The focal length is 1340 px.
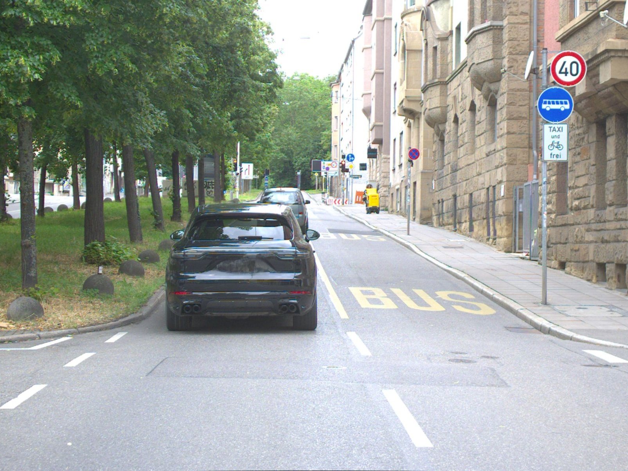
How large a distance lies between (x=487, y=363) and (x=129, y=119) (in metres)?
7.86

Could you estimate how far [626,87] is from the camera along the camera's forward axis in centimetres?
2394

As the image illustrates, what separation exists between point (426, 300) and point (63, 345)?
9089mm

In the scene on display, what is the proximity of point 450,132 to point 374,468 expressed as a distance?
45056 mm

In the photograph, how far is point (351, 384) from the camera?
1243 cm

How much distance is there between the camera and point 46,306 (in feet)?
57.6

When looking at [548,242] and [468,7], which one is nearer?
[548,242]

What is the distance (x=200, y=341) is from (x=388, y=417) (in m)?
6.36

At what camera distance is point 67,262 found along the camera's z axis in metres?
25.8

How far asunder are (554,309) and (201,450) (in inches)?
547

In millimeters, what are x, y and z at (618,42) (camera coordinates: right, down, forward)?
(5390, -3390, 23851)

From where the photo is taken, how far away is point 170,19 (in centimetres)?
1799

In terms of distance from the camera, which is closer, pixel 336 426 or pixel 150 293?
pixel 336 426

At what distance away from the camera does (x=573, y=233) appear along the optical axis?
29.6m

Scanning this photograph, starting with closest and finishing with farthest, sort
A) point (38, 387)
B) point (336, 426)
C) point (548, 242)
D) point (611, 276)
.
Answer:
point (336, 426)
point (38, 387)
point (611, 276)
point (548, 242)

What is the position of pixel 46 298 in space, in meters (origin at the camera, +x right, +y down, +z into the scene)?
(-3.77, 0.88, 18.89)

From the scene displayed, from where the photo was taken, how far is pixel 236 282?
16.4 meters

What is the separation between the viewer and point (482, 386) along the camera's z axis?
12.5m

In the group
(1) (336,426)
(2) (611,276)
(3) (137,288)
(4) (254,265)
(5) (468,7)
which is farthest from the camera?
(5) (468,7)

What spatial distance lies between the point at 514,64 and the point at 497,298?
47.4ft

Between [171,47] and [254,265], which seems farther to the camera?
[171,47]

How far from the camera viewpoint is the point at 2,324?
17.3 metres

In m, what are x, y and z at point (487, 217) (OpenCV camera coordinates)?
(5.50, -0.56, 42.68)
